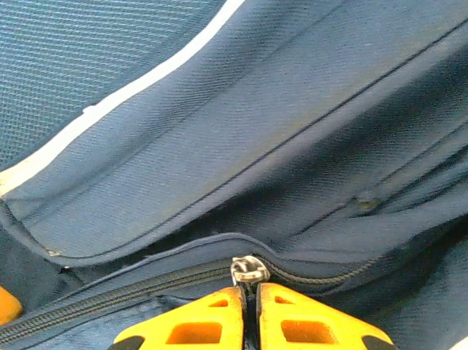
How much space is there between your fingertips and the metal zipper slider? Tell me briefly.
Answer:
Around 0.01 metres, I'd say.
